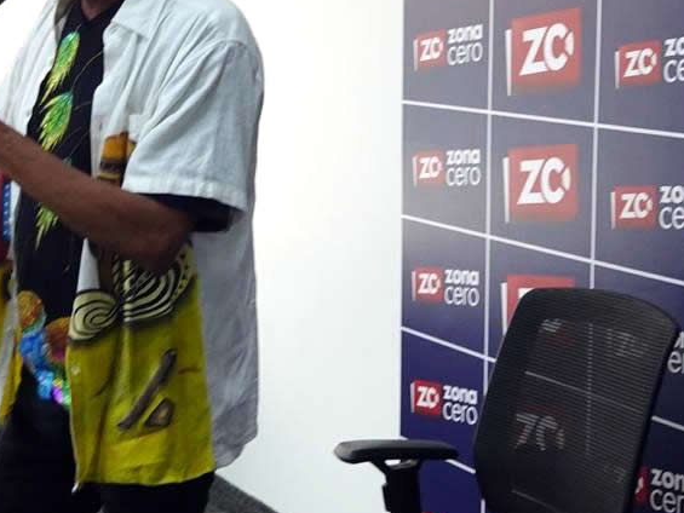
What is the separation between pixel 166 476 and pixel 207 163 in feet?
1.49

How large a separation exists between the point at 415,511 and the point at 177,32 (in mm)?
1150

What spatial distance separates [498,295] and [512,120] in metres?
0.37

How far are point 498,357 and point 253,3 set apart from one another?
68.8 inches

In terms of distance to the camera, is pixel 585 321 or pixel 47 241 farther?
pixel 585 321

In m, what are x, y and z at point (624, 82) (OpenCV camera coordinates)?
(0.52, -0.32, 2.91)

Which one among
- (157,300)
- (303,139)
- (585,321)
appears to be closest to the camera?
(157,300)

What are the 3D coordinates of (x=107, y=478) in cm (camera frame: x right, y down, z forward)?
(-34, 32, 224)

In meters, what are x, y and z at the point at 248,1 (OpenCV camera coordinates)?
(-0.26, -0.72, 4.42)

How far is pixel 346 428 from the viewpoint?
3.97 m

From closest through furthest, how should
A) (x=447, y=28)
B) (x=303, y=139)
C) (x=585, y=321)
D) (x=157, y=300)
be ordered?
(x=157, y=300) → (x=585, y=321) → (x=447, y=28) → (x=303, y=139)

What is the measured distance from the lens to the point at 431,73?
3.48 meters

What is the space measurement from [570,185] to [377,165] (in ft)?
2.57

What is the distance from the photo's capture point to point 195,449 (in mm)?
2264

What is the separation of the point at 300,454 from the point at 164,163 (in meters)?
2.19

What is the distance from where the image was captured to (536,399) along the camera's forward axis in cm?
284

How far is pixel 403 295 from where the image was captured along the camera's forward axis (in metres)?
3.63

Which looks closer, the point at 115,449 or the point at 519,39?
the point at 115,449

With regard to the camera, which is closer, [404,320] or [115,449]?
[115,449]

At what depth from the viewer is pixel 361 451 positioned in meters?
2.88

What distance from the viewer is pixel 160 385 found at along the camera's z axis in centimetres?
224

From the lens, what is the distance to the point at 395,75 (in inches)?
143

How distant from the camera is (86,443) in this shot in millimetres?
2224
